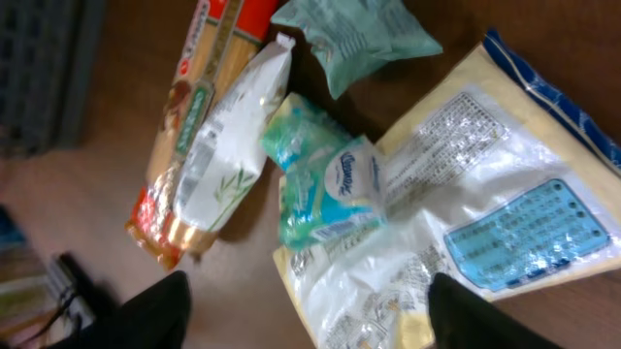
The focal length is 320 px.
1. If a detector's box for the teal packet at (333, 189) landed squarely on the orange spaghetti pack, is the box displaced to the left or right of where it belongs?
Left
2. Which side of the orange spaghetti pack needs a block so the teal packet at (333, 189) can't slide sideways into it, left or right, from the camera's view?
Right
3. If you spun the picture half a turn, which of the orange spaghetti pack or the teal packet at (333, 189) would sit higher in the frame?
The teal packet
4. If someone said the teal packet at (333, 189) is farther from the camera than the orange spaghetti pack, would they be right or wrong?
Wrong
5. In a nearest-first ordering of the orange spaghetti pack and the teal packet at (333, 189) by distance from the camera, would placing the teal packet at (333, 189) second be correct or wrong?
Wrong
